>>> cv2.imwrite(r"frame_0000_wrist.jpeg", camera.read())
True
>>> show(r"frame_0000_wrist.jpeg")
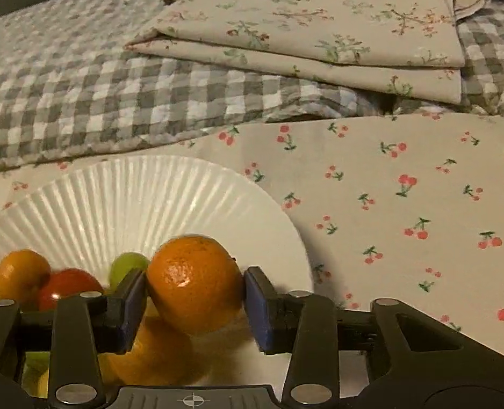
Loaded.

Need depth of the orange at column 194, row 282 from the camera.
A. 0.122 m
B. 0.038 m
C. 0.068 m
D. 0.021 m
A.
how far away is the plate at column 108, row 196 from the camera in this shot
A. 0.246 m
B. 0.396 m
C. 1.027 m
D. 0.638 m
A.
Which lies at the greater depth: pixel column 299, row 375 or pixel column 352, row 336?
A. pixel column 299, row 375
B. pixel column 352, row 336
B.
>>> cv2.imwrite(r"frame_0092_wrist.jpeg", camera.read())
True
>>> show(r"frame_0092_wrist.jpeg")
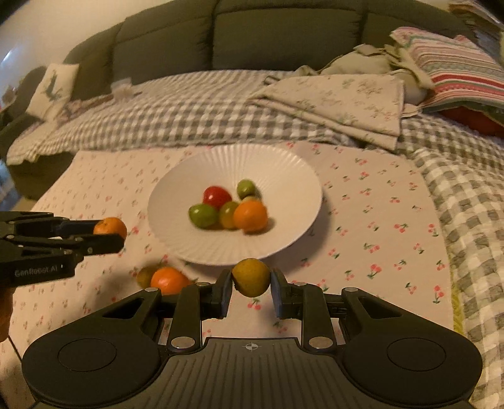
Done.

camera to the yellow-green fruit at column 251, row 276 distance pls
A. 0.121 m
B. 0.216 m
A.
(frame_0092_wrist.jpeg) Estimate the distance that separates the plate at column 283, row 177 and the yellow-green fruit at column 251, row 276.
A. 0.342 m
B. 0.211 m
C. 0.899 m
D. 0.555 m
B.
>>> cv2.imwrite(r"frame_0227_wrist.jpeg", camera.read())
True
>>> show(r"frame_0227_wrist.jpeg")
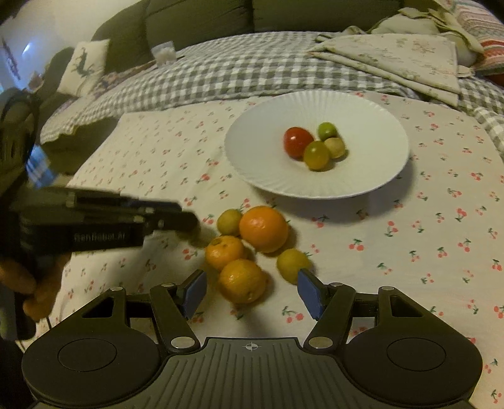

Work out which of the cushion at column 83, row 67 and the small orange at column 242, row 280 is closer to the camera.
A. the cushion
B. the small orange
B.
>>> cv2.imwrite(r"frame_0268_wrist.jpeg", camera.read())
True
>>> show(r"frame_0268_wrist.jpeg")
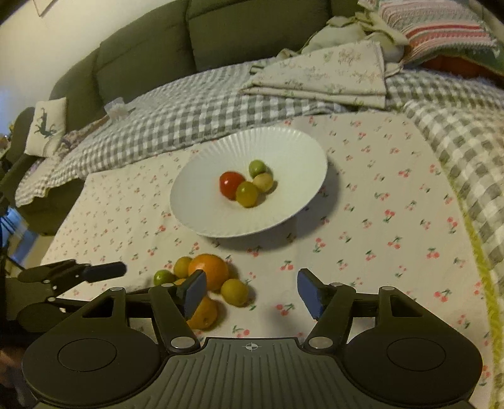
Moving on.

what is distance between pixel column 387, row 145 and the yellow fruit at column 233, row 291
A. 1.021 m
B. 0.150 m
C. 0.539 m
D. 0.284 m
D.
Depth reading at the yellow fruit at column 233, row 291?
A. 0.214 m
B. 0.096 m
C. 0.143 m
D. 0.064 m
A.
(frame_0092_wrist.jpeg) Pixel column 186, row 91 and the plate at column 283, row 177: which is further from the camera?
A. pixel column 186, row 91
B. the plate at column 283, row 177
A.
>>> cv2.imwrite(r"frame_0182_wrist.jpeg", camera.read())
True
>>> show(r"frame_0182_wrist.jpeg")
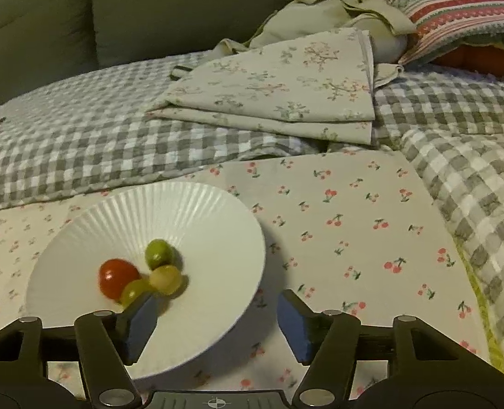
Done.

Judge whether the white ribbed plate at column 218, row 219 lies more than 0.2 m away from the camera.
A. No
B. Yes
B.
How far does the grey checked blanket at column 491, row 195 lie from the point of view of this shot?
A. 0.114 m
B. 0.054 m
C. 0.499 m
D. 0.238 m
D.
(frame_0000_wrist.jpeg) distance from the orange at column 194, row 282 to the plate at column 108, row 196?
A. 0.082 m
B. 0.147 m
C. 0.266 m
B.
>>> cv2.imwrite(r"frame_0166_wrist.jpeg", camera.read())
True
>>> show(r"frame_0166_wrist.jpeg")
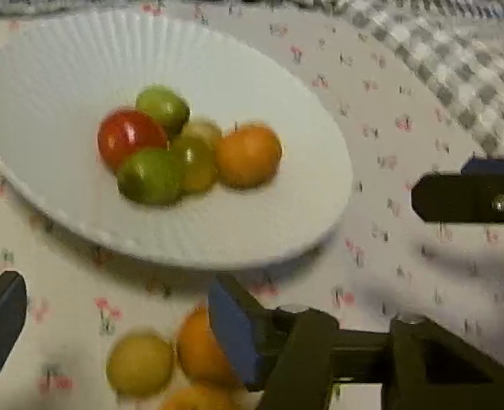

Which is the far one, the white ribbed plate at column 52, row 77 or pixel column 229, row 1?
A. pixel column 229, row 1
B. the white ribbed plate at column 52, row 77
A.
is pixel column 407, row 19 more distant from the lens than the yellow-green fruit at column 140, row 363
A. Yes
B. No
A.
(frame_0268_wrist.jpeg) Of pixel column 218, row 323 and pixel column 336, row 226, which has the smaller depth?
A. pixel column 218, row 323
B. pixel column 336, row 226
A.
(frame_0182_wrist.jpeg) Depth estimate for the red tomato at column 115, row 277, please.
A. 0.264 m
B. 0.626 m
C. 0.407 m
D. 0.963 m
A.
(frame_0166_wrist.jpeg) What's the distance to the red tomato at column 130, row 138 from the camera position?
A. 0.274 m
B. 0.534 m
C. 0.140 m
A.
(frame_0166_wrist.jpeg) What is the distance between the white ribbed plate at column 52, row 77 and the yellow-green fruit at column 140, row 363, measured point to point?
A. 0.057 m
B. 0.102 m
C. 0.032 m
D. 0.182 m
D.
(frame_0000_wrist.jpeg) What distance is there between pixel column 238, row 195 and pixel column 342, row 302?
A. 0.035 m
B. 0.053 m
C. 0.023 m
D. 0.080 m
D.
